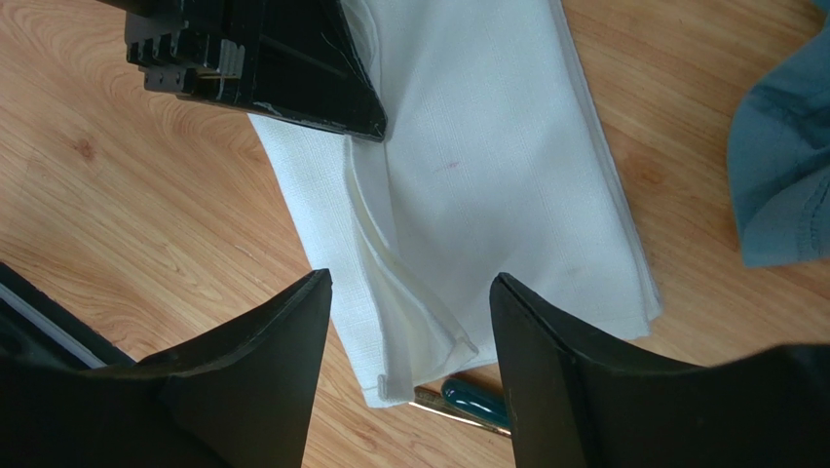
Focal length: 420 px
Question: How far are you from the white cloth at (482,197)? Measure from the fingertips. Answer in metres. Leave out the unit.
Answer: 0.077

